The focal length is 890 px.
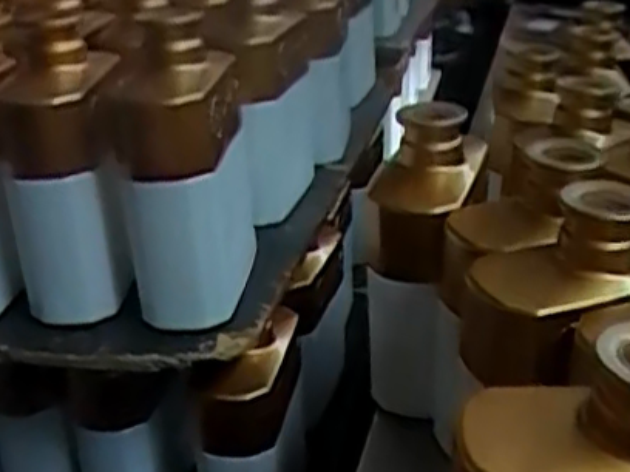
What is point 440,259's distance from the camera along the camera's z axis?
425 millimetres

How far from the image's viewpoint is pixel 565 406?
289 mm

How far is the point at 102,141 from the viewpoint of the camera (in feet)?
1.533

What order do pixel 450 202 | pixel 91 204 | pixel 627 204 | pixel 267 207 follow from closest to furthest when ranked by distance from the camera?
pixel 627 204 → pixel 450 202 → pixel 91 204 → pixel 267 207

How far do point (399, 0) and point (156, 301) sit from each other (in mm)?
705

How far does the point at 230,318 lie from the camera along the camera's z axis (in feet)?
1.640

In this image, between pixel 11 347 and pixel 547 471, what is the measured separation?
33.0 cm

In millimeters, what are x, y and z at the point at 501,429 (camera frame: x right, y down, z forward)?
(59, 62, 283)

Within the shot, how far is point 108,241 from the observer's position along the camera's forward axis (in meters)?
0.497

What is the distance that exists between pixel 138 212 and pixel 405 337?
15.9cm

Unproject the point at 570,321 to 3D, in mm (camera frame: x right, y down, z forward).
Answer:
(100, 33, 348)

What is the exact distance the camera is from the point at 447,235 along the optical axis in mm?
410

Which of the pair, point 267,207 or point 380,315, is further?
point 267,207

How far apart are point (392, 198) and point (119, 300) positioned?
0.174 metres

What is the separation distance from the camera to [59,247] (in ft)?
1.599

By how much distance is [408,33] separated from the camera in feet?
3.216

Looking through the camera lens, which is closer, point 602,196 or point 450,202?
point 602,196

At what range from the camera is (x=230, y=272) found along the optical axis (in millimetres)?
523

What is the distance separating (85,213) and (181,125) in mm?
72

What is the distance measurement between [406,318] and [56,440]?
0.262 m

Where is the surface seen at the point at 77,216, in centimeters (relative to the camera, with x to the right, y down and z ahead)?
(-12.8, -1.0, 47.9)

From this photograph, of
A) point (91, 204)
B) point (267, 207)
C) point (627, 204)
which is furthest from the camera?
point (267, 207)

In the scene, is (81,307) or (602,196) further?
(81,307)
